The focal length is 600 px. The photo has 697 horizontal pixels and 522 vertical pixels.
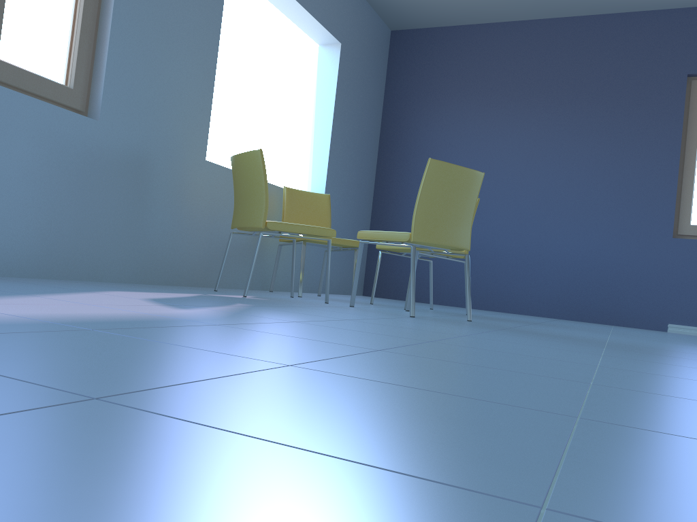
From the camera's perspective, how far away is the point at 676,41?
4661 millimetres

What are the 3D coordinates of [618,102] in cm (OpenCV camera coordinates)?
(214, -126, 480)

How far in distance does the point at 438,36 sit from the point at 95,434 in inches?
219

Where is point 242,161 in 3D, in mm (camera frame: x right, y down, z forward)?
(-517, -487, 2949)

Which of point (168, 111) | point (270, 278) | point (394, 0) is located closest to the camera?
point (168, 111)

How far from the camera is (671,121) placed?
463 cm

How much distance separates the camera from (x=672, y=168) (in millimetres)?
4606

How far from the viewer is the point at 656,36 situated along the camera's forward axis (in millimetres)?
4719

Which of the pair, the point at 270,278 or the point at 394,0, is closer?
the point at 270,278

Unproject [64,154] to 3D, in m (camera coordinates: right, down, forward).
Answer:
(-1.19, -0.45, 2.53)

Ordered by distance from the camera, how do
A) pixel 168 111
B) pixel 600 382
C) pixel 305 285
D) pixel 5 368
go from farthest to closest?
pixel 305 285 → pixel 168 111 → pixel 600 382 → pixel 5 368

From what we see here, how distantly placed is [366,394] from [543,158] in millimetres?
4695

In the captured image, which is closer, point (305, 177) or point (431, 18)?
point (305, 177)

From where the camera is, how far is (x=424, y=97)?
5472 mm

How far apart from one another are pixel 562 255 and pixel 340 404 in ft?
15.1

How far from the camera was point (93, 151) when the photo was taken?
2.66m

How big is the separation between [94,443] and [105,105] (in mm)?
2597

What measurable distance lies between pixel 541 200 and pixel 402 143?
135cm

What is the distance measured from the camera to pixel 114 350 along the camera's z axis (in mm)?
831

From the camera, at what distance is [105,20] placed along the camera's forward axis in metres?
2.71

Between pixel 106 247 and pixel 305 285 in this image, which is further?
pixel 305 285

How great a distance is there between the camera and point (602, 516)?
0.38m

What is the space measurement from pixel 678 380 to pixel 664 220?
12.6ft
